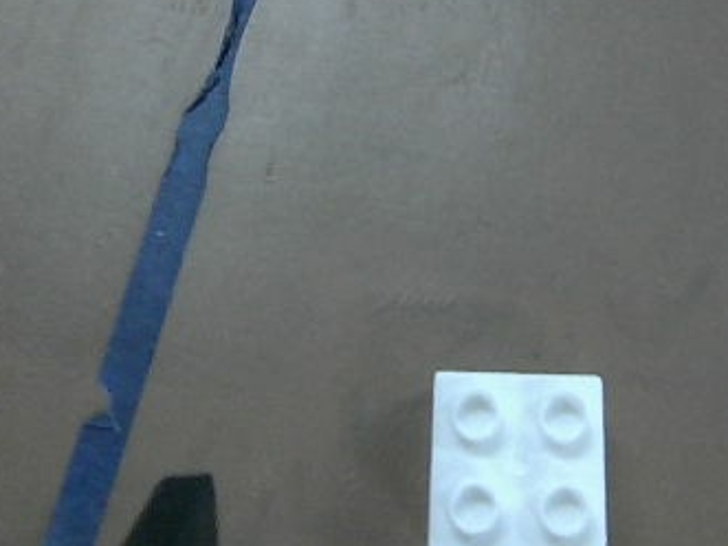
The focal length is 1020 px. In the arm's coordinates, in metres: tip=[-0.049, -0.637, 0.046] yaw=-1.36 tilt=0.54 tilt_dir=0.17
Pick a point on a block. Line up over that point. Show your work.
Block: at (517, 437)
Going straight down, the gripper lands at: (511, 508)
Gap right in the picture ≈ 0.002 m
Gap up in the picture ≈ 0.012 m
Picture right, in the arm's axes = (cos(yaw), sin(yaw)) = (cos(-1.36), sin(-1.36)) = (0.209, -0.978)
Picture up, in the arm's axes = (-sin(yaw), cos(yaw)) = (0.978, 0.209)
Move = gap right × picture right + gap up × picture up = 0.002 × (0.209, -0.978) + 0.012 × (0.978, 0.209) = (0.012, 0.001) m
Target = tip + move = (-0.049, -0.637) + (0.012, 0.001) = (-0.037, -0.636) m
Length of the move = √(0.012² + 0.001²) = 0.012 m
Already lined up (within 0.02 m)? 0.012 < 0.02, so yes
